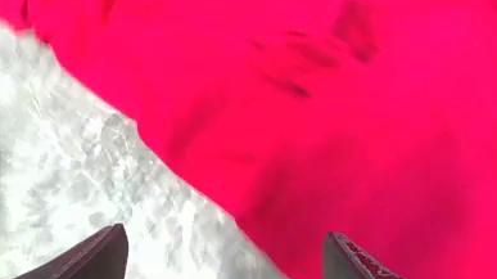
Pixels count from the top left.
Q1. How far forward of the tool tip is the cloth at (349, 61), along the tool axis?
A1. 14.3 centimetres.

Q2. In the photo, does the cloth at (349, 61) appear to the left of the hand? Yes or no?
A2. No.

